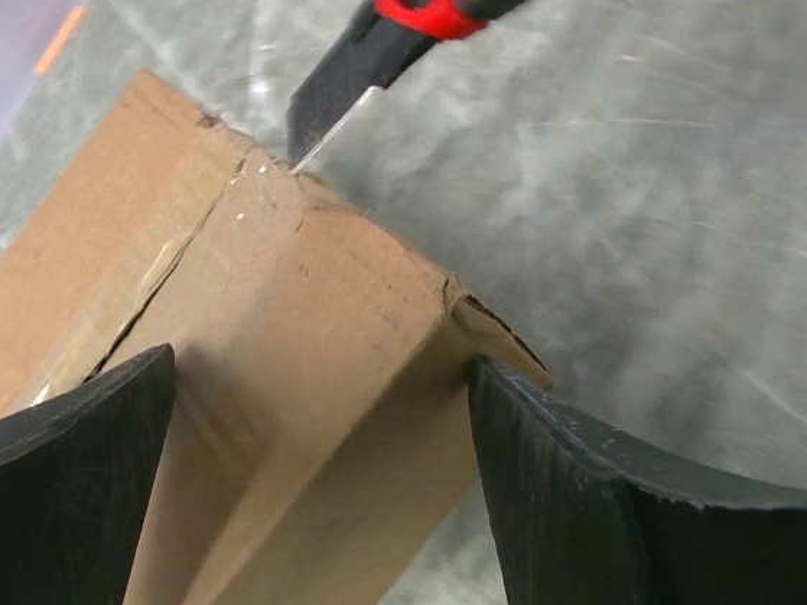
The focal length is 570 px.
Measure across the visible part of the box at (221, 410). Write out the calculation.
Physical span ~ 18.1 cm
Opposite edges: (8, 252), (415, 554)
Span in the image = sqrt((415 - 8)**2 + (554 - 252)**2) = 507 px
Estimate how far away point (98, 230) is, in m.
0.187
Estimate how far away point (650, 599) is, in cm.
6.3
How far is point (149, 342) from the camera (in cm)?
15.9
